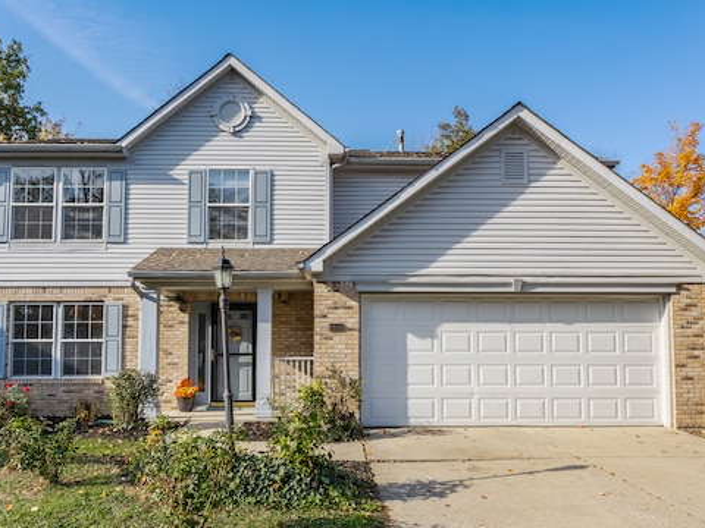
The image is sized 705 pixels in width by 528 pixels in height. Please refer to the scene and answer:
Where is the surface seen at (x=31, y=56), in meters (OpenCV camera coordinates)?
(-14.27, -9.24, 26.69)

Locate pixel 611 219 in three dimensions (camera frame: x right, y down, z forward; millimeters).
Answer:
(4605, -798, 10975)

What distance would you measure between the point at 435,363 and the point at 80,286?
759cm

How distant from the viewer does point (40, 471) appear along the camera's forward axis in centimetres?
695

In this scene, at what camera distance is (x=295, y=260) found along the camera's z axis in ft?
39.6

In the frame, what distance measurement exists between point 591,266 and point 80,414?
9.79 metres

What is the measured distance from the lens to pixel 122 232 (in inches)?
506

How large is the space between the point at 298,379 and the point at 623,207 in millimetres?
6562

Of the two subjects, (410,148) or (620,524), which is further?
(410,148)

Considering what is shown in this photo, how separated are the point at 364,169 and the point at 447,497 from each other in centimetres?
874

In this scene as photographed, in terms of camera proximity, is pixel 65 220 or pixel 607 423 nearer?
pixel 607 423

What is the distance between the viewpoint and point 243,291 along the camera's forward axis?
40.0 ft

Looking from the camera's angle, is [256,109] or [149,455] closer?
[149,455]

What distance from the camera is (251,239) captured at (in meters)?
13.0

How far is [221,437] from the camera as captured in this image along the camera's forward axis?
20.3 feet

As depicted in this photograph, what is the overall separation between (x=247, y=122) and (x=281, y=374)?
562cm

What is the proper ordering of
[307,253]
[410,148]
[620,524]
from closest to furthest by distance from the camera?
[620,524] < [307,253] < [410,148]

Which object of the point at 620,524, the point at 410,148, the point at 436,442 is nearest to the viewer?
the point at 620,524

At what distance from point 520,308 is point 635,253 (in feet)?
7.29

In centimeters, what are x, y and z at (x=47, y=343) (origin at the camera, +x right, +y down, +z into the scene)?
(-641, 168, 1264)

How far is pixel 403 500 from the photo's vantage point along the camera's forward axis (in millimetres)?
6417

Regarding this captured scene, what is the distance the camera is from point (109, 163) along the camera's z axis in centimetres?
1304

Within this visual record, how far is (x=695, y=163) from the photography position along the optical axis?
2019 centimetres
